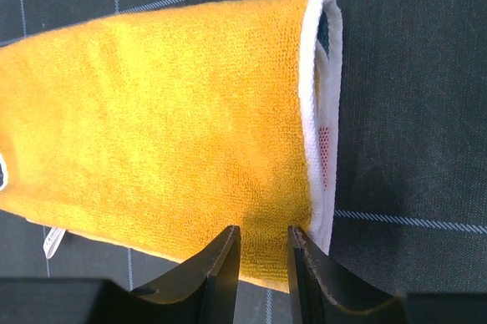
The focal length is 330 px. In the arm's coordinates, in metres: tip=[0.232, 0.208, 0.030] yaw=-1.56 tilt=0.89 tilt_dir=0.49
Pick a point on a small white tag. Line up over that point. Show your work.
Small white tag: at (54, 237)
Going straight down, the gripper lands at: (266, 235)
Gap right in the picture ~ -0.182 m
Gap up in the picture ~ -0.024 m
Picture right, in the arm's axes = (cos(yaw), sin(yaw)) = (cos(-1.56), sin(-1.56)) = (0.011, -1.000)
Picture up, in the arm's axes = (-sin(yaw), cos(yaw)) = (1.000, 0.011)
Move = gap right * picture right + gap up * picture up = -0.182 * (0.011, -1.000) + (-0.024) * (1.000, 0.011) = (-0.026, 0.182) m
Goal = tip + move = (0.232, 0.208) + (-0.026, 0.182) = (0.206, 0.390) m
Distance to move = sqrt((-0.026)**2 + 0.182**2) = 0.184 m
Lined up already (within 0.02 m)? 0.184 >= 0.02, so no
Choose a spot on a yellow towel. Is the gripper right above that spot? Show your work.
Yellow towel: at (160, 129)
Going straight down, the gripper lands at: (266, 235)
Gap right in the picture ~ -0.061 m
Gap up in the picture ~ 0.051 m
Picture right, in the arm's axes = (cos(yaw), sin(yaw)) = (cos(-1.56), sin(-1.56)) = (0.011, -1.000)
Picture up, in the arm's axes = (-sin(yaw), cos(yaw)) = (1.000, 0.011)
Move = gap right * picture right + gap up * picture up = -0.061 * (0.011, -1.000) + 0.051 * (1.000, 0.011) = (0.050, 0.062) m
Goal = tip + move = (0.232, 0.208) + (0.050, 0.062) = (0.282, 0.270) m
Distance to move = sqrt(0.050**2 + 0.062**2) = 0.080 m
Lined up (within 0.02 m)? 0.080 >= 0.02, so no
